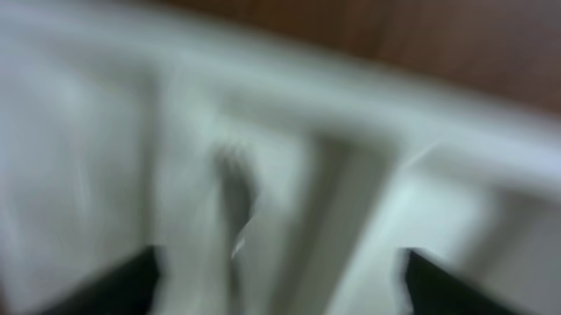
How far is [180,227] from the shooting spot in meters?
0.207

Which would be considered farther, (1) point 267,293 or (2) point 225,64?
(1) point 267,293

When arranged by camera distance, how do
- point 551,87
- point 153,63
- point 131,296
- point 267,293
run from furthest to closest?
point 267,293
point 153,63
point 551,87
point 131,296

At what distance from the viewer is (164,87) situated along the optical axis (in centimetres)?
16.8

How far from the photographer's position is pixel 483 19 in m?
0.125

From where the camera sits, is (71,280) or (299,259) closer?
(299,259)

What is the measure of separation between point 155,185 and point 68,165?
65 mm

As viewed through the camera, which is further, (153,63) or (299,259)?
(299,259)

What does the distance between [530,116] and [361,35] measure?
0.296ft

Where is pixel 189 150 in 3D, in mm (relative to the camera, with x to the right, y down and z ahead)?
(-55, -3, 179)

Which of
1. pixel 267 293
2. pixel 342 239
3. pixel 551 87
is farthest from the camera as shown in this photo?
pixel 267 293

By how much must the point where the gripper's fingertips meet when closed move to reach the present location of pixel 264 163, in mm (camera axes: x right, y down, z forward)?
(-8, -31, 79)

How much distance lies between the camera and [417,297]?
0.078 m

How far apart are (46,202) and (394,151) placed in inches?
8.97

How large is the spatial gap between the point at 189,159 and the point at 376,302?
164mm

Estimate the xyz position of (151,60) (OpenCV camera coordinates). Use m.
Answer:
(-0.073, -0.055, 0.163)

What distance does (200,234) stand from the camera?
0.681 feet

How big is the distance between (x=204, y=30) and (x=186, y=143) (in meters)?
0.067

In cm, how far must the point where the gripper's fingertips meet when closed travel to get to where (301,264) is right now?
11.4

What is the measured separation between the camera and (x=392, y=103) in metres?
0.146

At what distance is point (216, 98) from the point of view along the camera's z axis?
163mm

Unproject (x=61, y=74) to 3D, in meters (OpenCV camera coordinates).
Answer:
(-0.131, -0.050, 0.171)

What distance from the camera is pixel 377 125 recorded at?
152 mm

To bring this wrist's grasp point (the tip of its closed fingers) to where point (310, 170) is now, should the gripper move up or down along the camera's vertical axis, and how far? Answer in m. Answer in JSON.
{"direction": "up", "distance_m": 0.027}

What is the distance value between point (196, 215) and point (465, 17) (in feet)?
0.625

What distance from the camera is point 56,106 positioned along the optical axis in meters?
0.178

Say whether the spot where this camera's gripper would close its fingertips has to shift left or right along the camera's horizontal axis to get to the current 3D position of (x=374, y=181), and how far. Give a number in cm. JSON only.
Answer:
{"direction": "right", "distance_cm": 5.6}
